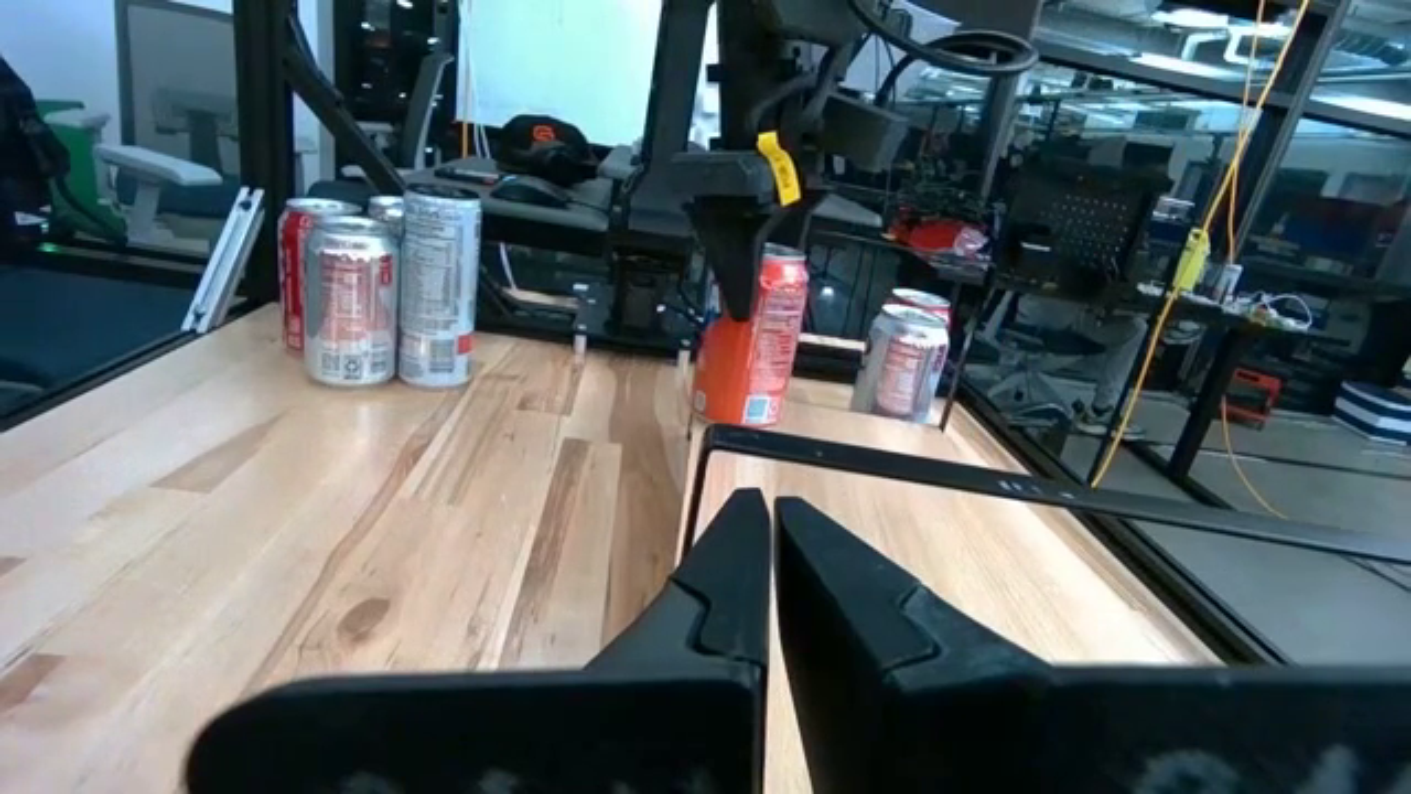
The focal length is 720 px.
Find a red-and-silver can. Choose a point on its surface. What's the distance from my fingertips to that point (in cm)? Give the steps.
Where the fingertips would meet: pixel (790, 520), depth ≈ 10.9 cm
Red-and-silver can: pixel (349, 250), depth ≈ 51.4 cm
Forward = object depth - fingertip depth = 51.4 - 10.9 = 40.5 cm
Right of the fingertips ≈ -27.9 cm
Down from the fingertips ≈ -12.6 cm
Straight-line distance = √(forward² + right² + down²) = √(40.5² + (-27.9)² + (-12.6)²) = 50.8 cm
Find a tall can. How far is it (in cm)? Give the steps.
Location: (437, 221)
Edge pixels: (401, 285), (476, 287)
Size in the image = √((476 - 401)² + (287 - 285)²) = 75 px
Real size ≈ 5.5 cm
Distance from the camera = focal length · real size / size in the image = 720 · 5.5 / 75 = 52.8 cm
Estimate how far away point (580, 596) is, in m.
0.38
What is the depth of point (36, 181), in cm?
72.3
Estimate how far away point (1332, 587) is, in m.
2.42
